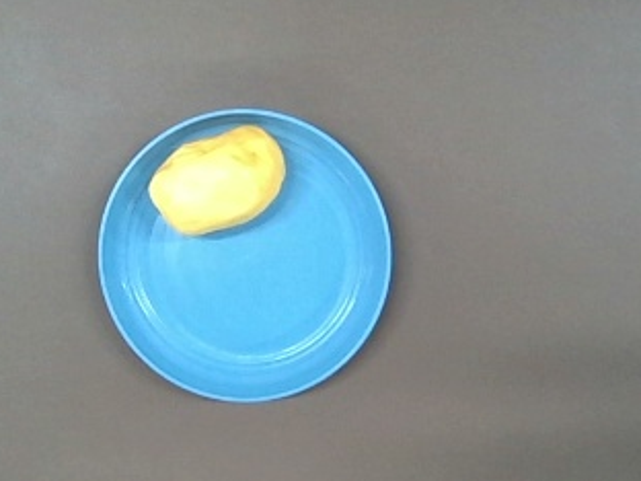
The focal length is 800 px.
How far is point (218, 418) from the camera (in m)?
0.575
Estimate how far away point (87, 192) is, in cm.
56.2
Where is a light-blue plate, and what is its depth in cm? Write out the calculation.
Location: (251, 311)
Opposite edges: (99, 255), (391, 255)
Size in the image = 391 - 99 = 292 px
Real size ≈ 20.0 cm
Distance = focal length · real size / size in the image = 800 · 20.0 / 292 = 54.8 cm
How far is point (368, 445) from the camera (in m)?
0.573
